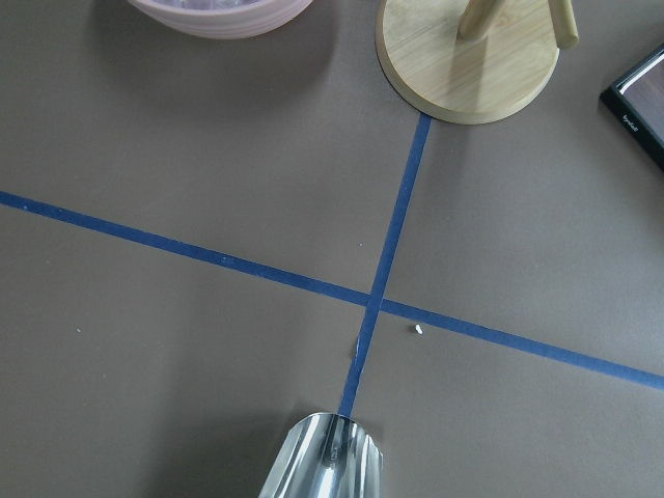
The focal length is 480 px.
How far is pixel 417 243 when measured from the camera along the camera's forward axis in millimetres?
381

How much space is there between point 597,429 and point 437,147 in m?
0.251

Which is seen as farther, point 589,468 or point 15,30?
point 15,30

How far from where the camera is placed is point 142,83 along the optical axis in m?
0.392

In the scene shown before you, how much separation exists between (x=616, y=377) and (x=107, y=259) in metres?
0.407

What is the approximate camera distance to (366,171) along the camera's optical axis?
0.387 meters

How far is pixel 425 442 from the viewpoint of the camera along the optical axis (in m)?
0.364

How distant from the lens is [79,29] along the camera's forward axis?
1.303 ft

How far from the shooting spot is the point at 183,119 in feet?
1.278

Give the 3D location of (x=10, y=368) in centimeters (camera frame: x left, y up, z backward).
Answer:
(24.8, -9.3, -36.7)

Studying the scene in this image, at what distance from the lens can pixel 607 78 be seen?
0.397 meters

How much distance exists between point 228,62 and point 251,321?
212 mm

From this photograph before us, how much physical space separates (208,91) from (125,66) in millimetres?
72

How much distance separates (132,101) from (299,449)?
0.994 feet

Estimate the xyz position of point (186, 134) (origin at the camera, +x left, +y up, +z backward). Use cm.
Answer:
(11.9, 9.2, -38.8)

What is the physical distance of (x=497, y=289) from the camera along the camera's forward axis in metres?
0.377

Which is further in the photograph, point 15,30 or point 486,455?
point 15,30

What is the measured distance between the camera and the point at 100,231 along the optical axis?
37.9 cm

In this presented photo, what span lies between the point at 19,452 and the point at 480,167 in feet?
1.378

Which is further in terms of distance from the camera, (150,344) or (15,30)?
(15,30)

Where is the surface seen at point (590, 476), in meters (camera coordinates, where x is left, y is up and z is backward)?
(-0.196, -0.174, -0.363)
